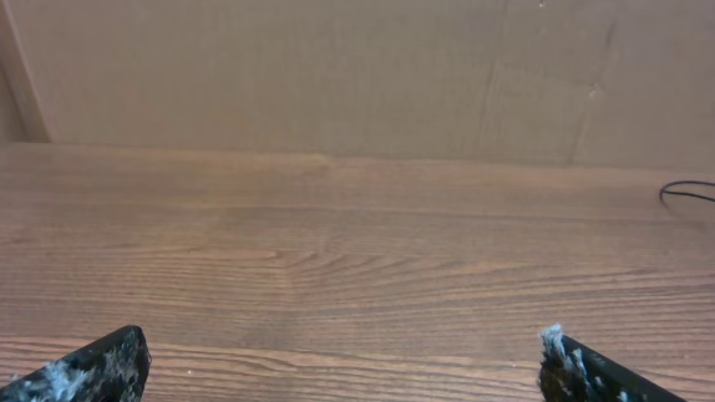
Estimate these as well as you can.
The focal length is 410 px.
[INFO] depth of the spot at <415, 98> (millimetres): 582
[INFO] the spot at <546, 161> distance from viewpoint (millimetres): 622
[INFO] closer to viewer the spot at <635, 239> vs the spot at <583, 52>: spot at <635, 239>
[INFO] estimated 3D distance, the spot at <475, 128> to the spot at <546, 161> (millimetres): 125
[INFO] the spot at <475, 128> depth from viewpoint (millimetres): 601
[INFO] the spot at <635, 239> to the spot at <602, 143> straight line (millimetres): 217
